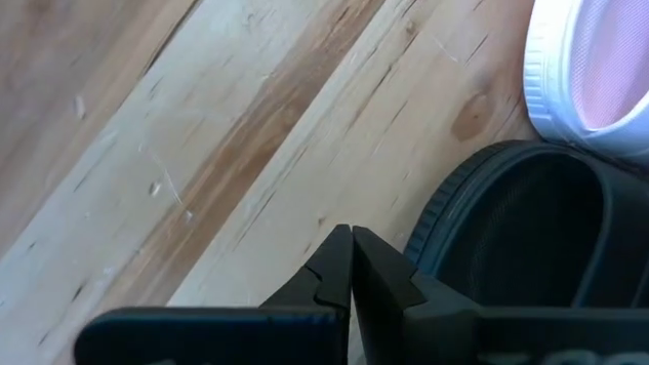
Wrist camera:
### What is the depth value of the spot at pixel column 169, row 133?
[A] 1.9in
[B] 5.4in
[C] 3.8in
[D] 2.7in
C

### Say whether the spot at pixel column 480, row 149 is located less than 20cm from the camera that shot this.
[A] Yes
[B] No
A

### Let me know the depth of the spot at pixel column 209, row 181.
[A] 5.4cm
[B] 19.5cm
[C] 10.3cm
C

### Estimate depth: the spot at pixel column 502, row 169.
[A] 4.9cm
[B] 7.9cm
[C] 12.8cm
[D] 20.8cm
C

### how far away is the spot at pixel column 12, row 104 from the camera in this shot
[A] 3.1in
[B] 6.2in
A

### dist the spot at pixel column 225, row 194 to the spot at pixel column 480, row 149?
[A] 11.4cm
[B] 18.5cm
A

